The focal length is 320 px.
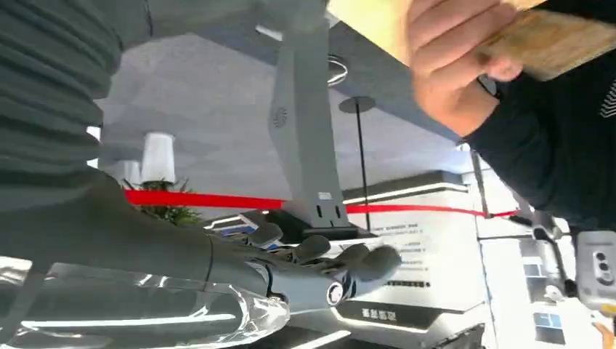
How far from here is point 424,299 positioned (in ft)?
16.821

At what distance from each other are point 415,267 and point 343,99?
3.940 meters

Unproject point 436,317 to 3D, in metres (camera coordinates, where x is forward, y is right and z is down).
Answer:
(4.948, 2.023, 2.231)

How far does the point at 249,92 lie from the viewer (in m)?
2.140

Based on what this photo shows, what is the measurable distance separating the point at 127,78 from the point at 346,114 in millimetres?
1607

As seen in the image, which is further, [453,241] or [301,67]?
[453,241]

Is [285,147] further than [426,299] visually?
No

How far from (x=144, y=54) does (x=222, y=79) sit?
17.92 inches

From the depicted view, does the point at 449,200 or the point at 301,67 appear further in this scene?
the point at 449,200

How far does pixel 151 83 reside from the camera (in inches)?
76.00

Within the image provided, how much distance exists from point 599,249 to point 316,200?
1237 millimetres

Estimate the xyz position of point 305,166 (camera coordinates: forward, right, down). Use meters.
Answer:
(1.208, -0.012, -0.037)

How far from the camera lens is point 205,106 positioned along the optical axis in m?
2.273

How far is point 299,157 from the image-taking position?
1204 mm

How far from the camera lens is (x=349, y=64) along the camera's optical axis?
1.909 metres

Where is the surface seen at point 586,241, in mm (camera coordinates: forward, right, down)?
(1366, 1221, 286)

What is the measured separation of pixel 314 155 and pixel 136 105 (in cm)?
158.3

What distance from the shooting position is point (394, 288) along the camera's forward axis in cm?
550.0

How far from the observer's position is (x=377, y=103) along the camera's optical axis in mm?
2520

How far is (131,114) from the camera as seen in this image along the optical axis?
2.295 m

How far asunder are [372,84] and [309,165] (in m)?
1.230
